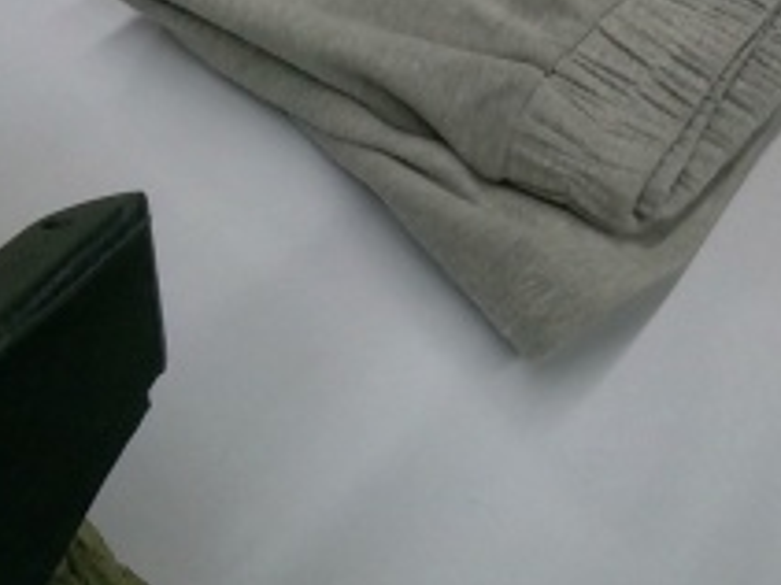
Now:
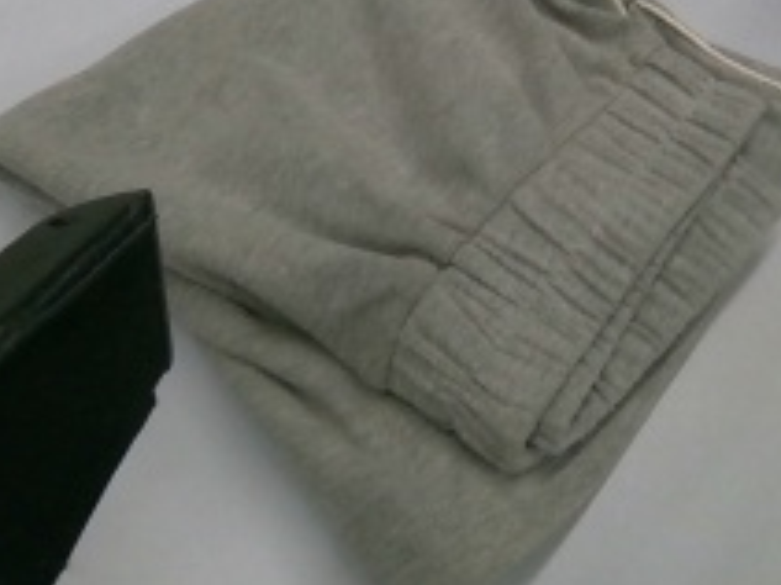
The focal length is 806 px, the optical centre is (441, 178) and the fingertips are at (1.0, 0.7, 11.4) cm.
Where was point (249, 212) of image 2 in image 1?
[374, 30]
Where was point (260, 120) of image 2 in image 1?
out of view
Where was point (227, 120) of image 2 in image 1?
out of view
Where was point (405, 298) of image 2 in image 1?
[521, 91]
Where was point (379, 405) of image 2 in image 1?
[498, 190]
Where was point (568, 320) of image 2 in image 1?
[657, 117]
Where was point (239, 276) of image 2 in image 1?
[376, 72]
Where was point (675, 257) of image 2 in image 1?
[738, 80]
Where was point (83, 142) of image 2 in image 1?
out of view
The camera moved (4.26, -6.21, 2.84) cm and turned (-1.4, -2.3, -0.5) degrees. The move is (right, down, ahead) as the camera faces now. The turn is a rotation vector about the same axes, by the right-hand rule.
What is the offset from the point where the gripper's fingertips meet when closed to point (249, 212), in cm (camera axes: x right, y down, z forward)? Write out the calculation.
Same point in image 1: (374, 30)
Lens distortion: small
Without the rotation = (374, 30) rotated by (1.4, 2.3, 0.5) degrees = (408, 10)
Parallax in y = 10 - 212 = -202 px
Pixels from centre = 10 - 178 = -168 px
Depth = (focal length * move down - pixels from centre * move ahead) / parallax = (806 * (-6.21) - (-168) * 2.84) / (-202) = (-5005.26 - (-477.12)) / (-202) = -4528.14 / (-202) = 22.4 cm
Right of the camera = (x - centre x) * depth / focal length = (249 - 441) * 22.4 / 806 = -5.3 cm
Down from the camera = (y - centre y) * depth / focal length = (212 - 178) * 22.4 / 806 = 0.9 cm
Offset = (right, down, depth) - fingertips = (-5.3, 0.9, 22.4) - (1.0, 0.7, 11.4) = (-6.3, 0.2, 11.0) cm
Between the fingers? no
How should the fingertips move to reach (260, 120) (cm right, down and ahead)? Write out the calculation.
Same point in image 1: out of view, so can't triangulate
Depth ≈ 25.0 cm
Right of the camera = (x - centre x) * depth / focal length = (260 - 441) * 25.0 / 806 = -5.6 cm
Down from the camera = (y - centre y) * depth / focal length = (120 - 178) * 25.0 / 806 = -1.8 cm
Offset = (right, down, depth) - fingertips = (-5.6, -1.8, 25.0) - (1.0, 0.7, 11.4) = (-6.6, -2.5, 13.6) cm
Between the fingers? no
